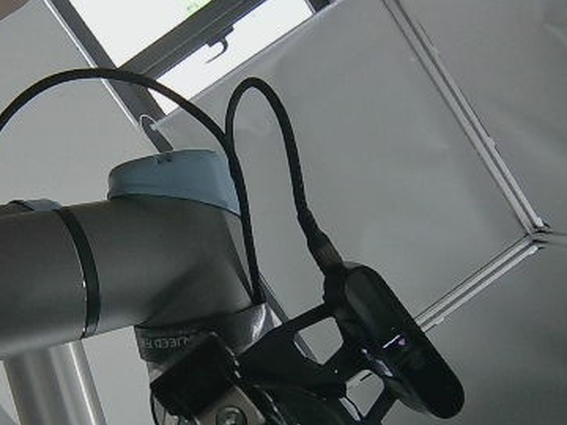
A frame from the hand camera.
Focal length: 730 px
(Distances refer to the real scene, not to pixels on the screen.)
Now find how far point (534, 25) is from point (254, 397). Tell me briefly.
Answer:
Somewhere around 296.6 centimetres.
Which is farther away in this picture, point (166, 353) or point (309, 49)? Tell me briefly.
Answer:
point (309, 49)
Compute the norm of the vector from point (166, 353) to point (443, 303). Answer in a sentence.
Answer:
It's about 109.2 centimetres.
